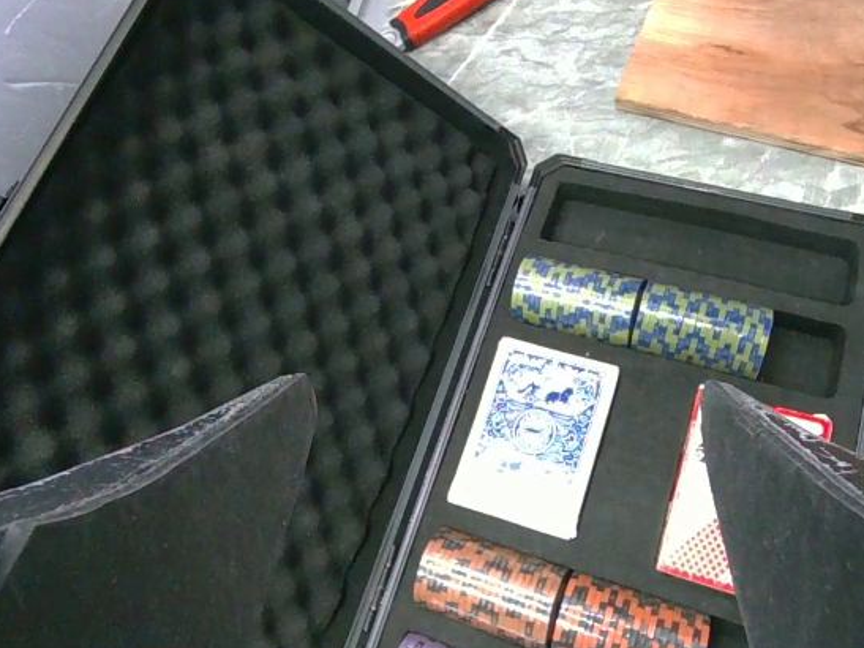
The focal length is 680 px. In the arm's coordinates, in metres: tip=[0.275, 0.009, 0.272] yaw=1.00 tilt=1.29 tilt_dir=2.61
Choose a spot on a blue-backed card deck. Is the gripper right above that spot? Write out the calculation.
Blue-backed card deck: pixel (531, 448)
Where the gripper would land: (566, 509)
Error right in the image ≈ -0.017 m
Error up in the image ≈ 0.031 m
Image right, in the arm's axes = (cos(yaw), sin(yaw)) = (cos(1.00), sin(1.00)) = (0.540, 0.841)
Image up, in the arm's axes = (-sin(yaw), cos(yaw)) = (-0.841, 0.540)
Move = error right × image right + error up × image up = -0.017 × (0.540, 0.841) + 0.031 × (-0.841, 0.540) = (-0.035, 0.002) m
New position = tip + move = (0.275, 0.009) + (-0.035, 0.002) = (0.240, 0.011) m
Distance to move = √((-0.035)² + 0.002²) = 0.035 m
Lined up (within 0.02 m)? 0.035 ≥ 0.02, so no
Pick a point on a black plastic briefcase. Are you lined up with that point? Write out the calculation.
Black plastic briefcase: pixel (275, 214)
Where the gripper would land: (566, 509)
Error right in the image ≈ -0.140 m
Error up in the image ≈ 0.135 m
Image right, in the arm's axes = (cos(yaw), sin(yaw)) = (cos(1.00), sin(1.00)) = (0.540, 0.841)
Image up, in the arm's axes = (-sin(yaw), cos(yaw)) = (-0.841, 0.540)
Move = error right × image right + error up × image up = -0.140 × (0.540, 0.841) + 0.135 × (-0.841, 0.540) = (-0.189, -0.045) m
New position = tip + move = (0.275, 0.009) + (-0.189, -0.045) = (0.086, -0.036) m
Distance to move = √((-0.189)² + (-0.045)²) = 0.194 m
Lined up (within 0.02 m)? 0.194 ≥ 0.02, so no
